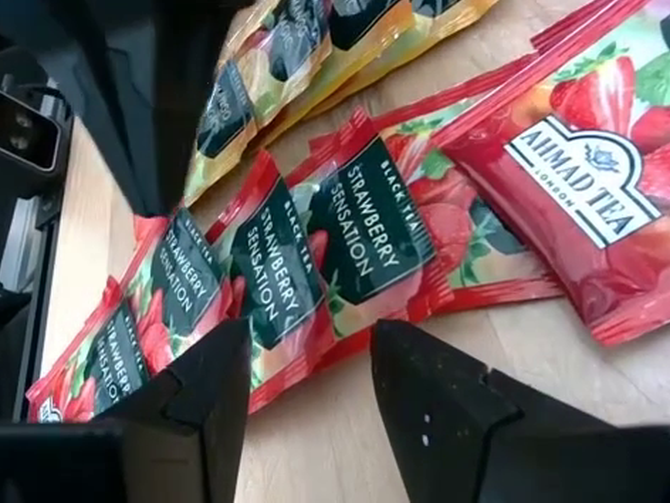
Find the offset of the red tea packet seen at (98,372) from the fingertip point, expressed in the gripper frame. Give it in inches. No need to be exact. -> 3in left, then 2in down, then 2in forward
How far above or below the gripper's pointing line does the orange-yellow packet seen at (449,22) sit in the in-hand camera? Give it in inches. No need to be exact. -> 3in up
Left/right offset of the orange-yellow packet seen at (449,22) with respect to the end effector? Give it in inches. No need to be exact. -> 2in right
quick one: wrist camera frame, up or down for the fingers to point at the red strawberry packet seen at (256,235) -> up
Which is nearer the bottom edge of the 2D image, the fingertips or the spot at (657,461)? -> the spot at (657,461)
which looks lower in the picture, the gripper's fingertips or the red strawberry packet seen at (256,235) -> the gripper's fingertips
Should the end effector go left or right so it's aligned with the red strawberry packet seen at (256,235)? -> left
